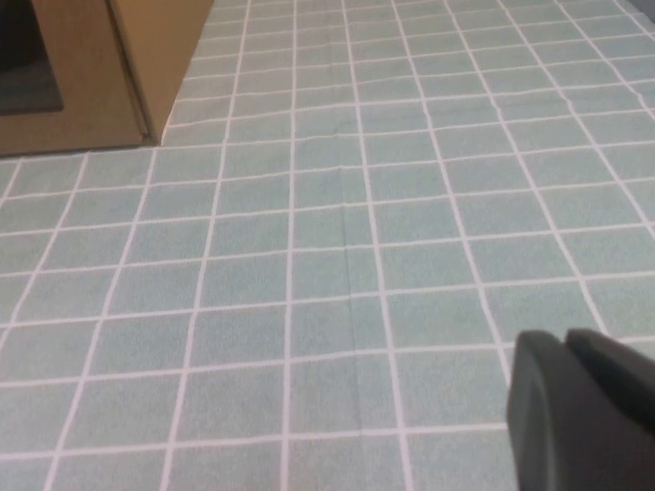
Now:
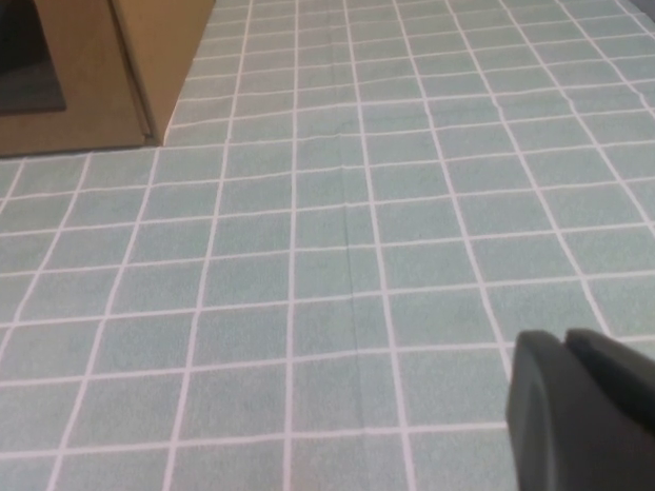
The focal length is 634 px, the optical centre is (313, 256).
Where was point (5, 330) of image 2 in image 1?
[2, 330]
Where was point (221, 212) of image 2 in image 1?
[219, 212]
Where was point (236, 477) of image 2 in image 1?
[233, 479]
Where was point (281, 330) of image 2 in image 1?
[279, 330]
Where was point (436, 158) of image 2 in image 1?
[434, 158]
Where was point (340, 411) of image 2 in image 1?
[338, 412]
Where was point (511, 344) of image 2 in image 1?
[510, 344]
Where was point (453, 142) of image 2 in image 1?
[451, 142]
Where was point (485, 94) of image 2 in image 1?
[484, 94]
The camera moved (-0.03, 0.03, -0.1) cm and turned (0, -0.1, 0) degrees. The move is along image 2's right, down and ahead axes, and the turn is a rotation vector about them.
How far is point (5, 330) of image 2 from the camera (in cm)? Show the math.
Match in image 1: (2, 330)
Lens distortion: small
Corrected for the turn = (2, 330) rotated by (0, 0.1, 0) degrees = (3, 330)
Parallax in x = 3 − 5 = -2 px, too small to triangulate
Depth ≈ 33.2 cm
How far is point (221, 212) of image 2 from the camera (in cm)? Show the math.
Match in image 1: (219, 212)
Lens distortion: small
Corrected for the turn = (219, 212) rotated by (0, 0.1, 0) degrees = (220, 212)
Parallax in x = 220 − 221 = -1 px, too small to triangulate
Depth ≈ 39.4 cm
